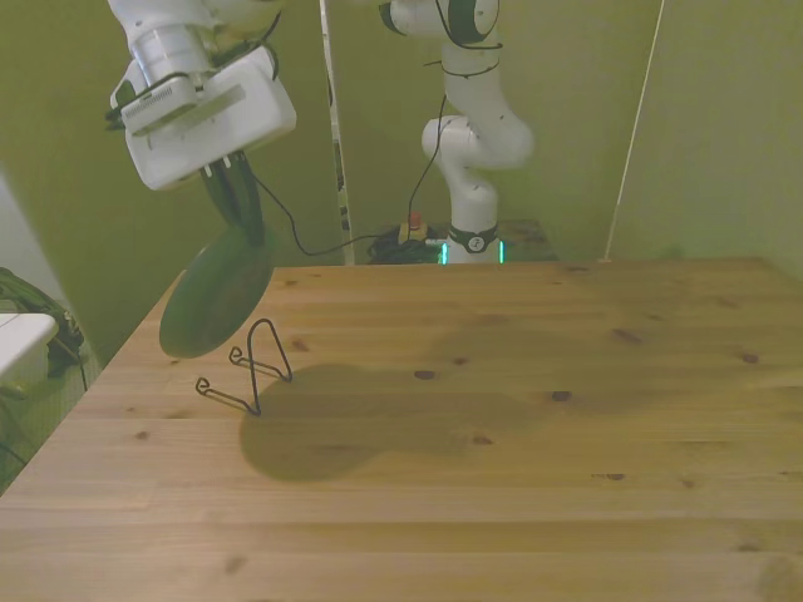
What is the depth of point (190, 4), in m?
0.492
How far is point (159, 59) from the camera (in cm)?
47.6
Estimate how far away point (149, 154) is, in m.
0.542
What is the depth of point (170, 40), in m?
0.474
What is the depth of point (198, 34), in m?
0.490
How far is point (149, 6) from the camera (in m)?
0.471
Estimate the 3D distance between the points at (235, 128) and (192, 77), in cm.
6.4
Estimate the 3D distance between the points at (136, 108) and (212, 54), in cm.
10.4
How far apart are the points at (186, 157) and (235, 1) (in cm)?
16.6
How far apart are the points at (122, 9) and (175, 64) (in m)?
0.073
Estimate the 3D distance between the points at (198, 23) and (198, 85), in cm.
6.2
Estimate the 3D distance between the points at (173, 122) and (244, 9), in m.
0.139
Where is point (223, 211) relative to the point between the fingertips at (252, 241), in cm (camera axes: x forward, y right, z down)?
-1.3, -2.8, -3.2
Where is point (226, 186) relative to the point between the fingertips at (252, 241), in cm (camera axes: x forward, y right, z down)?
-2.4, -2.2, -5.7
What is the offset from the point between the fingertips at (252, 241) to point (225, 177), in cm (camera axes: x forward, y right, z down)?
-2.6, -2.2, -6.6
